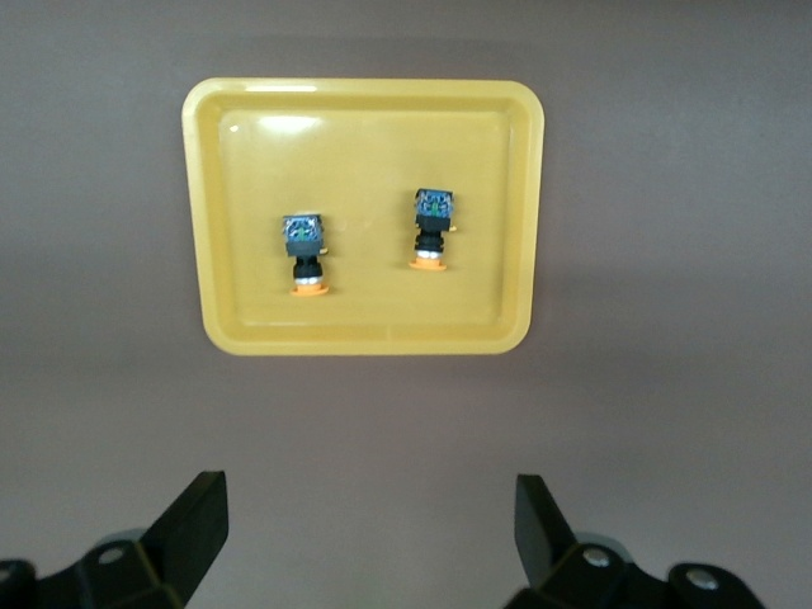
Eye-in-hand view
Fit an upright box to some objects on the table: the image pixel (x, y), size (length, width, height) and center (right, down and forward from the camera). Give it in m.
yellow tray: [355, 154]; [0.334, 0.267, 0.028]; [-0.039, -0.078, 0.491] m

